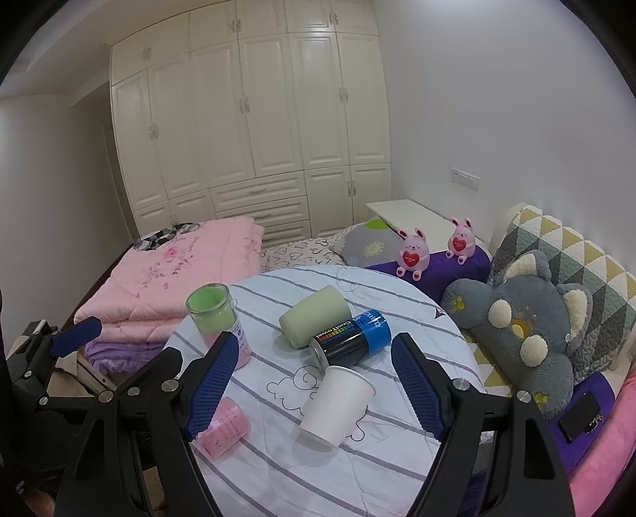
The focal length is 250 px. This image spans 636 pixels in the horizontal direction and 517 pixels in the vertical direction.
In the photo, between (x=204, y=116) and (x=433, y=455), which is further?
(x=204, y=116)

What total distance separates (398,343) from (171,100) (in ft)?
7.194

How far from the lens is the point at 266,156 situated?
69.43 inches

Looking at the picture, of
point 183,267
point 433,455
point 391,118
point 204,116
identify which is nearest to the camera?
point 433,455

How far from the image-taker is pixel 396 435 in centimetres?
24.2

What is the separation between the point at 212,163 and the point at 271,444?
195.7 cm

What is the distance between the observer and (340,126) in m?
1.732

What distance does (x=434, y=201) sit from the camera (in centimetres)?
149.8

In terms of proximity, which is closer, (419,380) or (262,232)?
(419,380)

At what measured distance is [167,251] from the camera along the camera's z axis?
1185 mm

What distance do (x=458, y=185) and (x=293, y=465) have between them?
1515 mm

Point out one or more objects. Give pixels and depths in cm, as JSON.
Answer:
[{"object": "striped quilted tablecloth", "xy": [358, 457], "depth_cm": 22.5}, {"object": "smooth white paper cup", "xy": [336, 401], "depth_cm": 24.4}]

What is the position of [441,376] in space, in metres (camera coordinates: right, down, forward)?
(0.048, 0.039, 0.078)

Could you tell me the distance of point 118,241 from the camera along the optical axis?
2.638 metres

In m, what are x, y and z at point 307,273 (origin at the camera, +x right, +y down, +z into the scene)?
(-0.015, 0.001, 0.579)

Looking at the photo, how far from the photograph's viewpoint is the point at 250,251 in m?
1.241

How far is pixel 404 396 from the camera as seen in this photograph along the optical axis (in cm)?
28.8

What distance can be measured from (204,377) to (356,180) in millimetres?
2136
